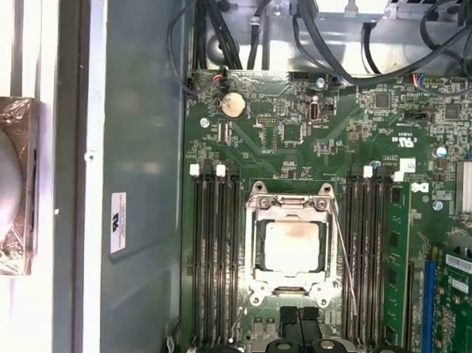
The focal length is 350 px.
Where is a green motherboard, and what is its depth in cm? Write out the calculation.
Pixel: (380, 162)
Endpoints: (358, 345), (374, 89)
Apparent size = sqrt((374 - 358)^2 + (345 - 89)^2) = 256 px
Physical size ≈ 21.2 cm
Distance = focal length * physical size / apparent size = 350 * 21.2 / 256 = 29.0 cm
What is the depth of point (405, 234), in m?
0.257
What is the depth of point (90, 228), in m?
0.139
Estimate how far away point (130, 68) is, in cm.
17.7
